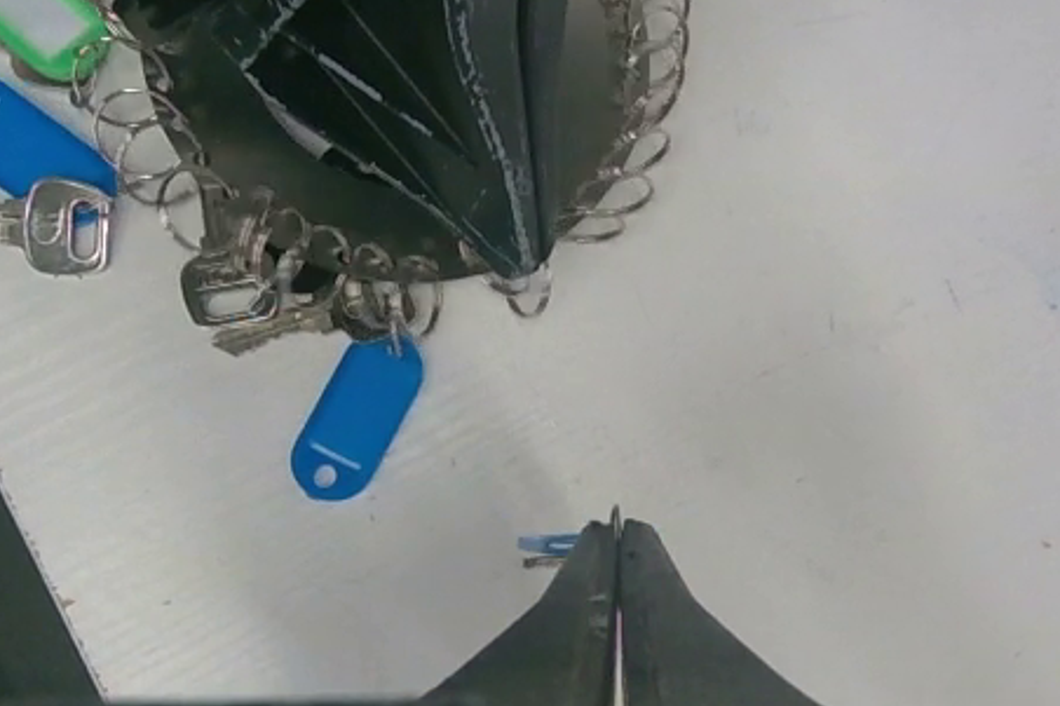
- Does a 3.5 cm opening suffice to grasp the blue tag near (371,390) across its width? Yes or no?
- yes
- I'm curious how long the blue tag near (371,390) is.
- Maybe 4.4 cm.
